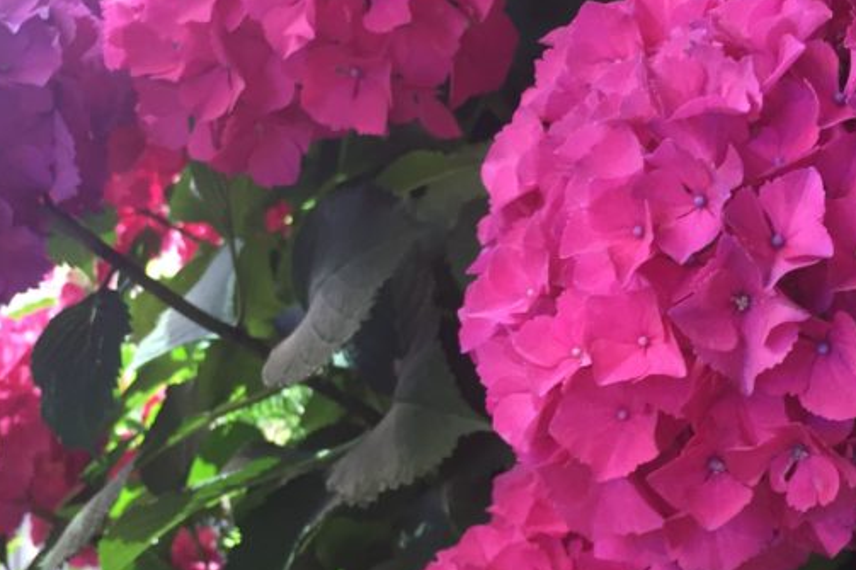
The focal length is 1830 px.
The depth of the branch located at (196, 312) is 0.64m.
